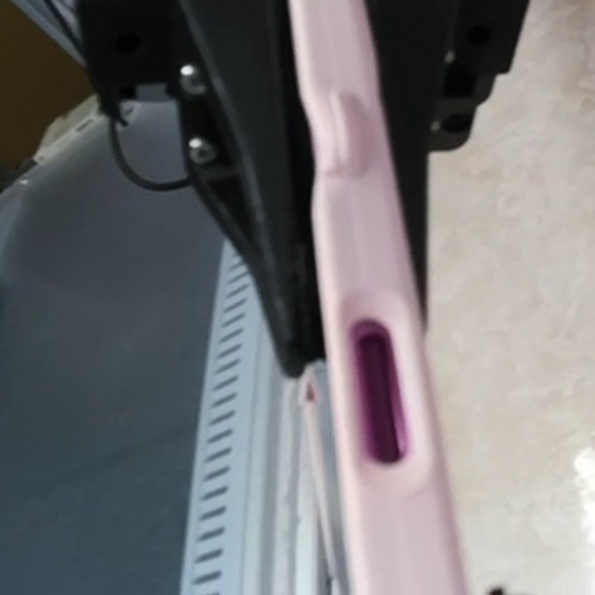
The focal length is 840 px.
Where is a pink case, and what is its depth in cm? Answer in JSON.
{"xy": [402, 549], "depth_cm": 8.3}
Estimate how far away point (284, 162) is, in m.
0.139
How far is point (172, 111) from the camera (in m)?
0.724
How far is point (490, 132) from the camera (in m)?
0.444
